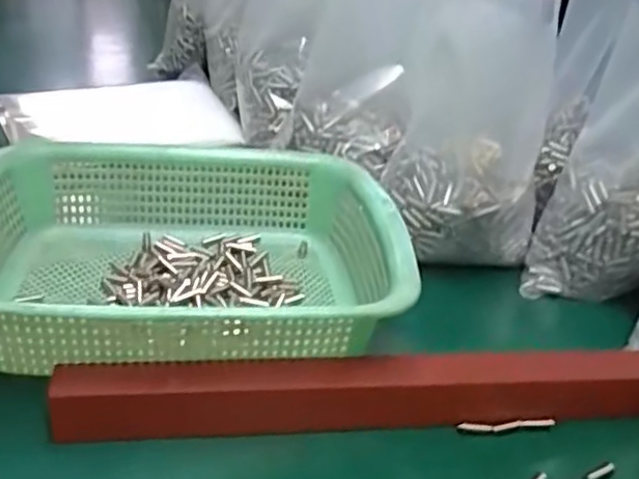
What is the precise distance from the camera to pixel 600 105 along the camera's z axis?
548mm

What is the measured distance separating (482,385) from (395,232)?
0.374 feet

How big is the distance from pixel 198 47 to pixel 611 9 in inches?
19.90

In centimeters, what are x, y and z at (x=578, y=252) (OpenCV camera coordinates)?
(20.5, 1.0, 53.7)

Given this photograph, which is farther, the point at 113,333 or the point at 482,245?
the point at 482,245

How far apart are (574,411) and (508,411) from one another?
0.048 metres

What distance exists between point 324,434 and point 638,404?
20.4cm

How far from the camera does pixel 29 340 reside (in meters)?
0.364

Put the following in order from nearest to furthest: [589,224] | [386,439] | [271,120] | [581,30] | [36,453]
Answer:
[36,453] < [386,439] < [589,224] < [581,30] < [271,120]

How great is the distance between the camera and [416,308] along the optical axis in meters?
0.569

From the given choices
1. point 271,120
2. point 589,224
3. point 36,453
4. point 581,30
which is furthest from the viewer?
point 271,120

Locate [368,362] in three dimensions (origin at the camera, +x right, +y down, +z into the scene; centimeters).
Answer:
(3.0, 7.5, 40.3)

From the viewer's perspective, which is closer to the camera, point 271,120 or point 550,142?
point 550,142

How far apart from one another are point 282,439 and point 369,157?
29.8 cm

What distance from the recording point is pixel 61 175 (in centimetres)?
66.2

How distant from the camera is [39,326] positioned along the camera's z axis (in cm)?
35.6

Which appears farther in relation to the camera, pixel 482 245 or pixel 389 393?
pixel 482 245

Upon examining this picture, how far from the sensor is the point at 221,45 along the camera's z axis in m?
0.817

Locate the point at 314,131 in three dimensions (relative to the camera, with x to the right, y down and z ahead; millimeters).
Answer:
(-4, -99, 602)

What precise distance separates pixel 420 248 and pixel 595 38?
0.779ft

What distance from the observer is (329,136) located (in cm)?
60.0

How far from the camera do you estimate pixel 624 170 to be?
51.2 centimetres

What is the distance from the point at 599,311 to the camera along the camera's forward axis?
1.816 feet
